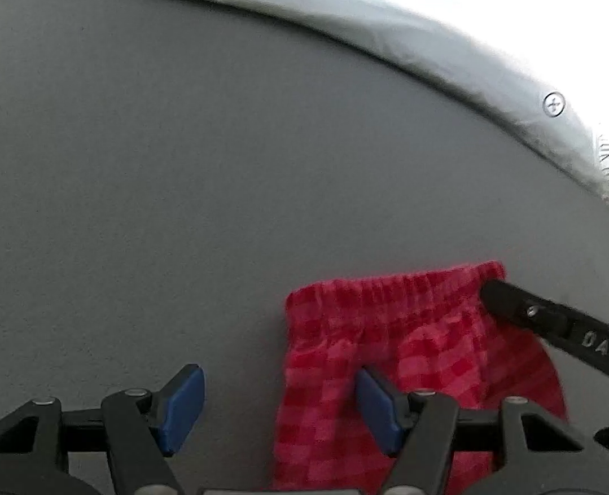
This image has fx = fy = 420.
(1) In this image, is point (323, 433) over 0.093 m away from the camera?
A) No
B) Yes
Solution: B
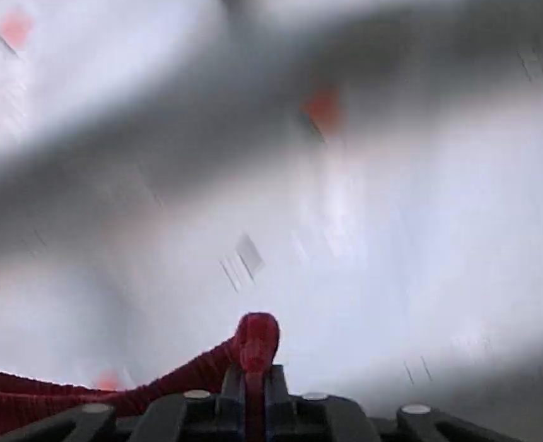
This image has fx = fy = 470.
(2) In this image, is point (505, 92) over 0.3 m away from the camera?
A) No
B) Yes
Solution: B
